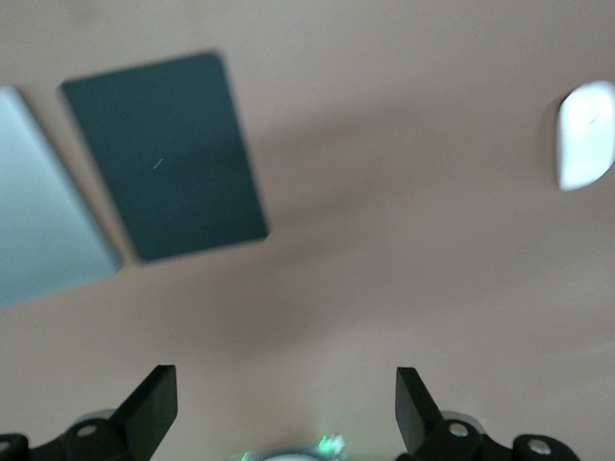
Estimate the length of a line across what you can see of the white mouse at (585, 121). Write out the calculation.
Real span ≈ 11.8 cm
Opposite edges: (585, 84), (585, 185)
Span in the image = 185 - 84 = 101 px
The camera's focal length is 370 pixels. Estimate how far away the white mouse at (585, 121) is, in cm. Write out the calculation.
Distance = focal length · real span / span in the image = 370 · 11.8 / 101 = 43.2 cm
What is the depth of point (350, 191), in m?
0.430
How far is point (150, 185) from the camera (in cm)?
40.7
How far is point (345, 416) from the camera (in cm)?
59.2
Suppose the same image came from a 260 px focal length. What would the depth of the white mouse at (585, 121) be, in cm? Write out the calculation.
Distance = focal length · real span / span in the image = 260 · 11.8 / 101 = 30.4 cm
